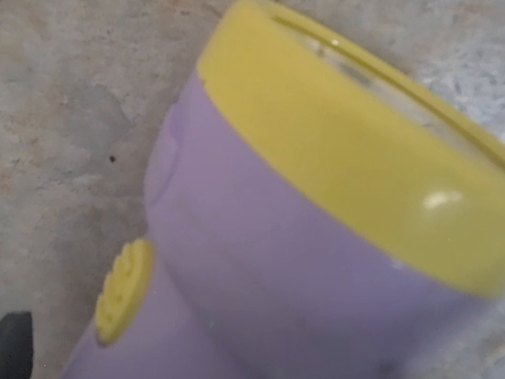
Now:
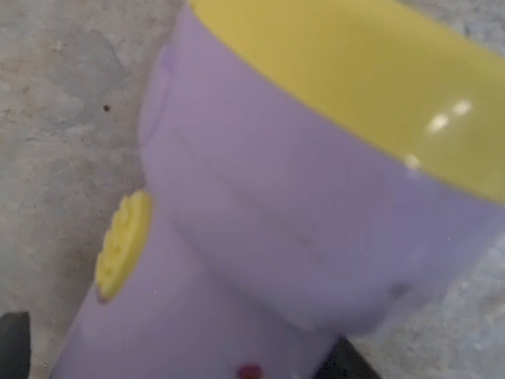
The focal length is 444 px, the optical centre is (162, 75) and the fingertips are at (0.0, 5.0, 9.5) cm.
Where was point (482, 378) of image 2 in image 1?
out of view
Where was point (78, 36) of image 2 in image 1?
[85, 91]
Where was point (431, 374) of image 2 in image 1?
out of view
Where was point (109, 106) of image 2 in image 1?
[115, 156]
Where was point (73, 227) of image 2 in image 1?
[81, 273]
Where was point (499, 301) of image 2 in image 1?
[498, 343]
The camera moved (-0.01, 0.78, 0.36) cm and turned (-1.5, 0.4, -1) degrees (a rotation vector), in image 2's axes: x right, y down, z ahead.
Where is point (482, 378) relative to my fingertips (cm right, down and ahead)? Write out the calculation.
Match in image 1: out of view, so can't triangulate
Depth: about 9.2 cm
Right of the camera: about 6.7 cm
Down from the camera: about 5.9 cm
From the fingertips = (right, down, depth) - fingertips = (6.7, 5.9, 9.2) - (0.0, 5.0, 9.5) = (6.7, 0.9, -0.3) cm
Between the fingers? no
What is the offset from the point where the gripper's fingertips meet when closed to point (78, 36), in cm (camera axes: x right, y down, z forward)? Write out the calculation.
Match in image 1: (85, 91)
Lens distortion: small, but non-square pixels can throw off triangulation
Depth: about 9.1 cm
Right of the camera = (x - centre x) * depth / focal length = (78 - 162) * 9.1 / 444 = -1.7 cm
Down from the camera = (y - centre y) * depth / focal length = (36 - 75) * 9.1 / 444 = -0.8 cm
From the fingertips = (right, down, depth) - fingertips = (-1.7, -0.8, 9.1) - (0.0, 5.0, 9.5) = (-1.7, -5.8, -0.4) cm
Between the fingers? no
